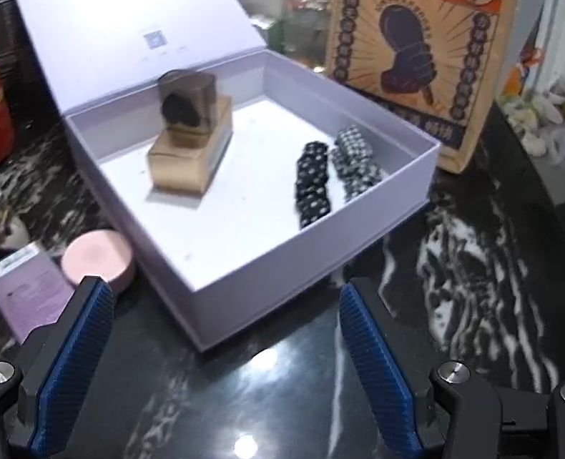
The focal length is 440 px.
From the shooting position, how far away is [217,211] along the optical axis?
34.1cm

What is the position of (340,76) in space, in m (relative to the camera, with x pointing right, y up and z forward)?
(0.056, 0.139, 0.389)

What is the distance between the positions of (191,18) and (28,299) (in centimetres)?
31.2

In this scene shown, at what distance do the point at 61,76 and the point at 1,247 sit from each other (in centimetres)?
16.2

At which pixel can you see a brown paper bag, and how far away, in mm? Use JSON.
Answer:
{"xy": [421, 23], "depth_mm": 321}

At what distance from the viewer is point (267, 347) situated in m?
0.264

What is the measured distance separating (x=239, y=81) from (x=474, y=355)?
13.33 inches

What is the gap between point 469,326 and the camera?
10.87 inches

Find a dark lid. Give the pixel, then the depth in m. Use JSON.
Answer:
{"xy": [188, 101], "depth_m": 0.320}

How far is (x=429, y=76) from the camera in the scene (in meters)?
0.344

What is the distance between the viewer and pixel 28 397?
0.069m

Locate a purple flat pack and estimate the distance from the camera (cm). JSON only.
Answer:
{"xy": [23, 288], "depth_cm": 25.9}

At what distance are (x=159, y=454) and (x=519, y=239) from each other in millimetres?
309

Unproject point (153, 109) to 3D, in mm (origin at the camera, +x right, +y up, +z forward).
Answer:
(-120, 111, 386)

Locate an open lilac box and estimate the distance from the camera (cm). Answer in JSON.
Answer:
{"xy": [271, 271], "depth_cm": 25.4}

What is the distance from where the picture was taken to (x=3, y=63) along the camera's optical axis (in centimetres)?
39.1

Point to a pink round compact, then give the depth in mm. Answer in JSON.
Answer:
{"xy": [97, 260], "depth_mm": 276}

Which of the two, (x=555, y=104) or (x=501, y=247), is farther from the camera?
(x=555, y=104)

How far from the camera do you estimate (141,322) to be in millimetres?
270

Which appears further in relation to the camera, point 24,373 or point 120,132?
point 120,132

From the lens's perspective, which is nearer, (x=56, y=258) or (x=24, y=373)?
(x=24, y=373)

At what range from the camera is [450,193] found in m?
0.371
